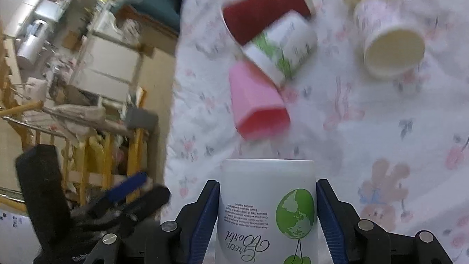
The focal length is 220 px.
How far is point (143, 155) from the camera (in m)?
1.485
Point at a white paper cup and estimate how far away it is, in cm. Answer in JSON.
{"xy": [267, 243], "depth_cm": 8.8}
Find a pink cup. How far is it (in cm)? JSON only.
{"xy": [261, 116], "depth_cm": 23.9}
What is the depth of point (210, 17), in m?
0.437
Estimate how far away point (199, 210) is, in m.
0.088
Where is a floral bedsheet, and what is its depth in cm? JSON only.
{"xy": [447, 149], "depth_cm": 15.2}
